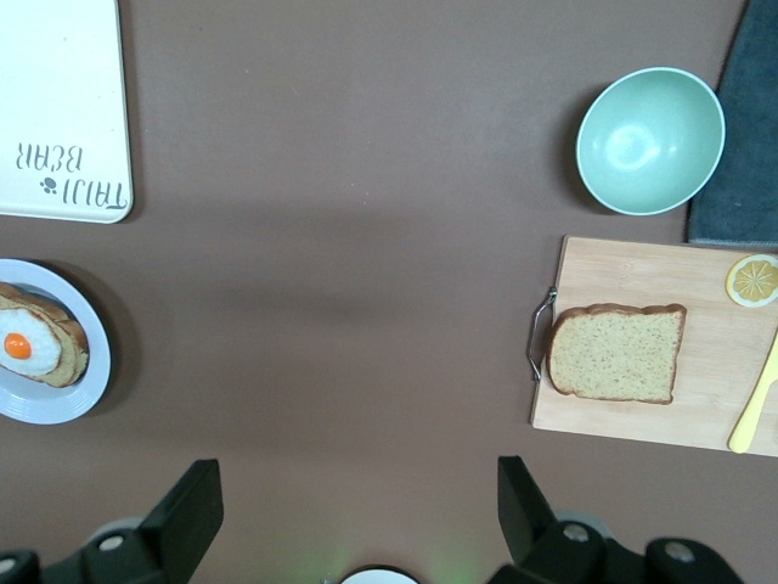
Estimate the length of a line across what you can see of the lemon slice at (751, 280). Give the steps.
Actual span ≈ 5.7 cm
Endpoints: (751, 256), (751, 307)
Span in pixels = 307 − 256 = 51 px
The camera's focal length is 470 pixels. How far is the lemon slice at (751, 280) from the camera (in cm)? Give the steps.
Depth = focal length × actual span ÷ span in pixels = 470 × 5.7 ÷ 51 = 52.5 cm
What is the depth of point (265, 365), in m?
0.59
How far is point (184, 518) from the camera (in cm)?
12.2
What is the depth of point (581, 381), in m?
0.53
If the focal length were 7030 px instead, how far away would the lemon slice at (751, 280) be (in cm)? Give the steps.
Depth = focal length × actual span ÷ span in pixels = 7030 × 5.7 ÷ 51 = 785.7 cm
